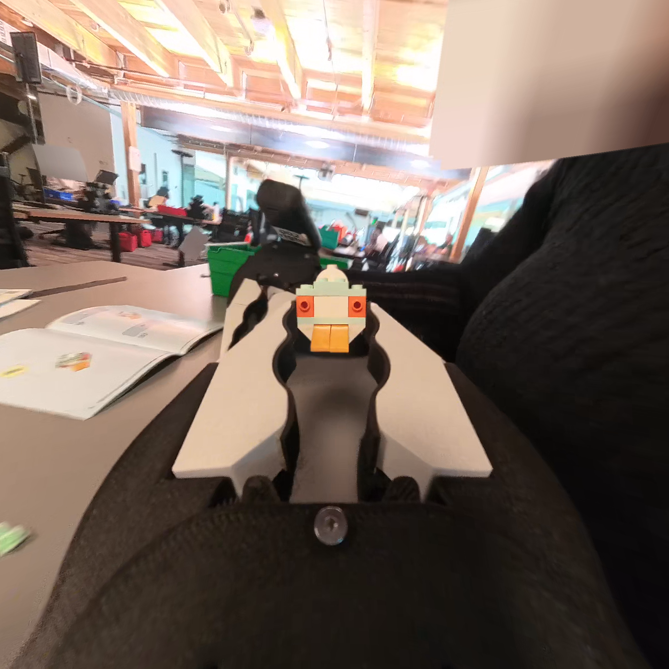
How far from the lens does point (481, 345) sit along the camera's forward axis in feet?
0.79

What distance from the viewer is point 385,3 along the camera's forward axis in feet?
10.19

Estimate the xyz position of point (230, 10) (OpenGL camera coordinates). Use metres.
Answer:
(-1.353, 4.226, -3.662)

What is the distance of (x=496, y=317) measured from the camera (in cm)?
22.5

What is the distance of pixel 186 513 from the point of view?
5.5 cm

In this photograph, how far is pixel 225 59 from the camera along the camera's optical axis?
4.57m

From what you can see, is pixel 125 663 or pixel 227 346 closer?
pixel 125 663

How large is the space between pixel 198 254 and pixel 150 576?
4810mm

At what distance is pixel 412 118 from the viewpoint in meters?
4.98

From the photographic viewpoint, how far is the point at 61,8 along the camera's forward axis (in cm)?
423.2

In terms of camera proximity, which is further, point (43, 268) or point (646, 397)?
point (43, 268)

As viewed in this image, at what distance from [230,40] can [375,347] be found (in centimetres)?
639.1

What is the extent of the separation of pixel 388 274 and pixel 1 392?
1.370 feet

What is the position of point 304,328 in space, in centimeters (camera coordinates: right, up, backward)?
(-1.4, 0.3, -13.2)

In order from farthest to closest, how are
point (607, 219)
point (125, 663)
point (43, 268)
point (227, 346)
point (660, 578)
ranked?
point (43, 268) → point (227, 346) → point (607, 219) → point (660, 578) → point (125, 663)

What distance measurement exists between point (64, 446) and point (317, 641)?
24.0 centimetres

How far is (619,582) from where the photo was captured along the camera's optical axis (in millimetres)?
131

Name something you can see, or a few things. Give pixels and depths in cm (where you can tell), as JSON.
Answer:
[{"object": "small lego build", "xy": [330, 315], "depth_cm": 13.2}, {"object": "grey table", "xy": [54, 463], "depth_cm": 17.8}, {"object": "green bin", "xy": [226, 271]}]
